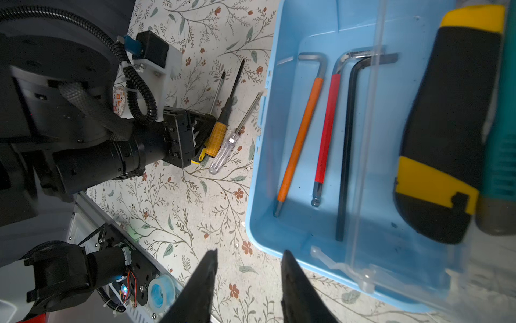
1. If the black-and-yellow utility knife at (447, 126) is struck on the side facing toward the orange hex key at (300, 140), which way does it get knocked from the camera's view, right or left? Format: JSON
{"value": "right"}
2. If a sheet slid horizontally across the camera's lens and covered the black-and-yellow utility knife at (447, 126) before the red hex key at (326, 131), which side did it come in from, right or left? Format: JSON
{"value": "right"}
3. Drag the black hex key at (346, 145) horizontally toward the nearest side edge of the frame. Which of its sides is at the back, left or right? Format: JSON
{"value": "left"}
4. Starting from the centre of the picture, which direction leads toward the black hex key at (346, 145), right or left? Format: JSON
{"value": "right"}
